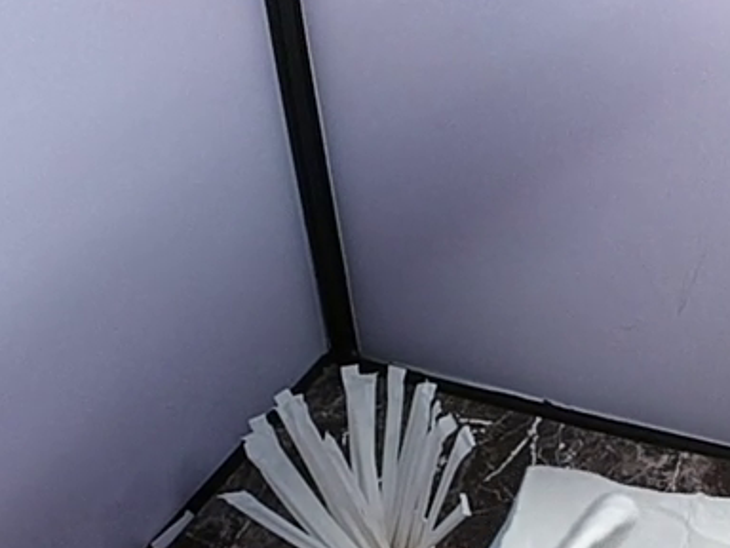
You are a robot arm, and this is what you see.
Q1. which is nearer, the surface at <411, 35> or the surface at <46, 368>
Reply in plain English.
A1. the surface at <46, 368>

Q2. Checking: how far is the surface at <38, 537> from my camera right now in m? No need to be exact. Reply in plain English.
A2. The surface at <38, 537> sits about 0.53 m away.

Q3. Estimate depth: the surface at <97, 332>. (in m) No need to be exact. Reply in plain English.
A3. 0.59 m from the camera.

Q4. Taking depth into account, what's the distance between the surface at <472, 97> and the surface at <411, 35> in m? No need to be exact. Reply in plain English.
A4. ~0.10 m

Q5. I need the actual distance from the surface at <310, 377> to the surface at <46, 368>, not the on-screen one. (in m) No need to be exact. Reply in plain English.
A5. The distance is about 0.42 m.

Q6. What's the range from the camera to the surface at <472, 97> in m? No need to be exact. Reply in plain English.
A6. I'd say 0.68 m.

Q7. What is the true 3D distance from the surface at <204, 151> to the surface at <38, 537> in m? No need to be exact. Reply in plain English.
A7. They're about 0.43 m apart.

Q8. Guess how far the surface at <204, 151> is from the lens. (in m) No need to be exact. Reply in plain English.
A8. 0.68 m from the camera.

